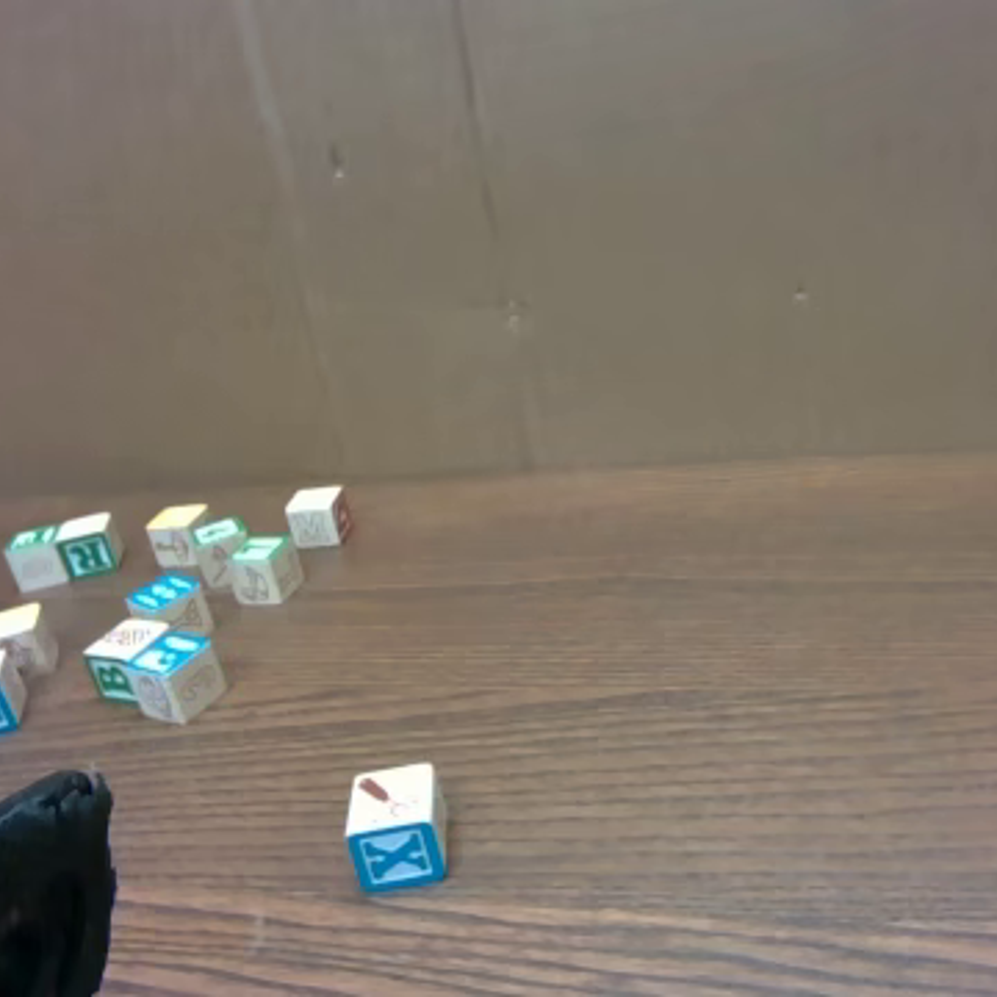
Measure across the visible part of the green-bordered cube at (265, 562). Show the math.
Actual size ≈ 4.1 cm
Edge pixels: (265, 535), (265, 605)
Size in pixels = 605 - 535 = 70 px
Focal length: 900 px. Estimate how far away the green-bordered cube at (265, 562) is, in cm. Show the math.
Depth = focal length * actual size / size in pixels = 900 * 4.1 / 70 = 52.7 cm
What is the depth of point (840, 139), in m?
0.532
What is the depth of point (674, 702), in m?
0.400
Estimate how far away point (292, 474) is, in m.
0.698
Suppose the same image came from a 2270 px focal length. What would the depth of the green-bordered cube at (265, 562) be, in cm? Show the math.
Depth = focal length * actual size / size in pixels = 2270 * 4.1 / 70 = 133.0 cm
